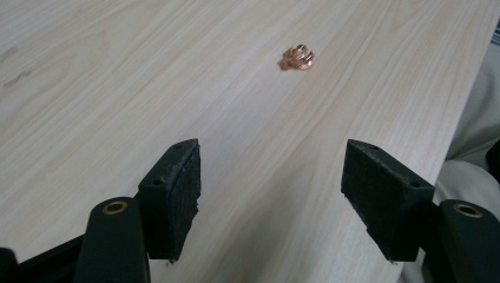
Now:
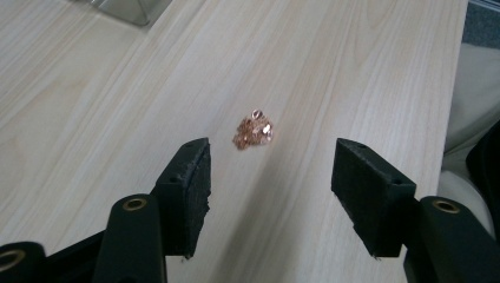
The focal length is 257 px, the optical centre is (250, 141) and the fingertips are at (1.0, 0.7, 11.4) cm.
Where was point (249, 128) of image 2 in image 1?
[293, 55]
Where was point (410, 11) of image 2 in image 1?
out of view
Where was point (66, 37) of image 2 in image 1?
out of view
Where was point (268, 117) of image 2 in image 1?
[310, 50]
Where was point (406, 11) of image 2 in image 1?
out of view
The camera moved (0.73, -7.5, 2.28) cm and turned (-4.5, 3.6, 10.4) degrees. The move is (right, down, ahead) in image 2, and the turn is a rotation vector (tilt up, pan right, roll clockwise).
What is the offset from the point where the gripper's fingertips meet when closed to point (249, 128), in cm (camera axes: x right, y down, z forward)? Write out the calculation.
Match in image 1: (293, 55)
Lens distortion: small
Corrected for the turn = (293, 55) rotated by (4.5, -3.6, -10.4) degrees = (259, 28)
Parallax in y = 28 - 128 = -100 px
Pixels from centre = 28 - 141 = -113 px
Depth = (focal length * move down - pixels from centre * move ahead) / parallax = (257 * (-7.5) - (-113) * 2.28) / (-100) = (-1927.5 - (-257.64)) / (-100) = -1669.86 / (-100) = 16.7 cm
Right of the camera = (x - centre x) * depth / focal length = (249 - 250) * 16.7 / 257 = -0.1 cm
Down from the camera = (y - centre y) * depth / focal length = (128 - 141) * 16.7 / 257 = -0.8 cm
Offset = (right, down, depth) - fingertips = (-0.1, -0.8, 16.7) - (1.0, 0.7, 11.4) = (-1.1, -1.5, 5.3) cm
Is that point where the fingertips would close? no
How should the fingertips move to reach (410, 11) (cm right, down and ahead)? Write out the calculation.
Match in image 1: out of view, so can't triangulate
Estimated depth: about 20.9 cm
Right of the camera: about 13.2 cm
Down from the camera: about -10.8 cm
Offset = (right, down, depth) - fingertips = (13.2, -10.8, 20.9) - (1.0, 0.7, 11.4) = (12.2, -11.5, 9.5) cm
Is that point where the fingertips would close? no
